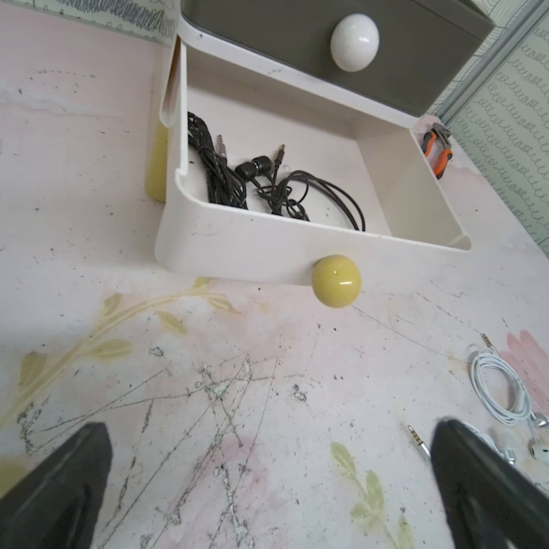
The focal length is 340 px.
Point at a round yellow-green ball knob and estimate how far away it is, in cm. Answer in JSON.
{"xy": [337, 282], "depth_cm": 19.0}
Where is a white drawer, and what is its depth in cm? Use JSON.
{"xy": [222, 241], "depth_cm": 17.2}
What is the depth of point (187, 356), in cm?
24.5
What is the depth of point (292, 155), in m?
0.290
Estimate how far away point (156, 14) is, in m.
0.461
